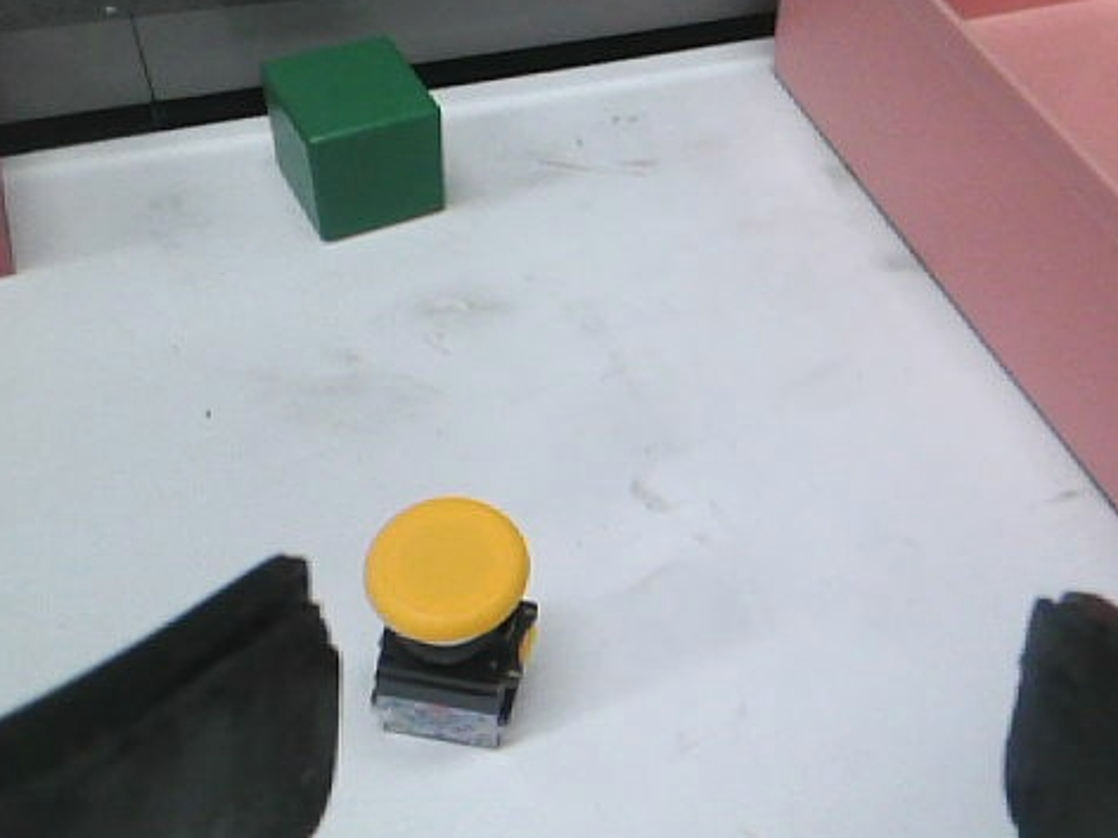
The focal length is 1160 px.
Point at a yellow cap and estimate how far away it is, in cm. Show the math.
Pixel: (448, 566)
Edge pixels: (374, 607), (520, 534)
Apparent size = sqrt((520 - 374)^2 + (607 - 534)^2) = 163 px
True size ≈ 3.7 cm
Distance = focal length * true size / apparent size = 1160 * 3.7 / 163 = 26.3 cm
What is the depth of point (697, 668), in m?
0.34
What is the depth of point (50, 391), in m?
0.38
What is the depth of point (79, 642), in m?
0.33
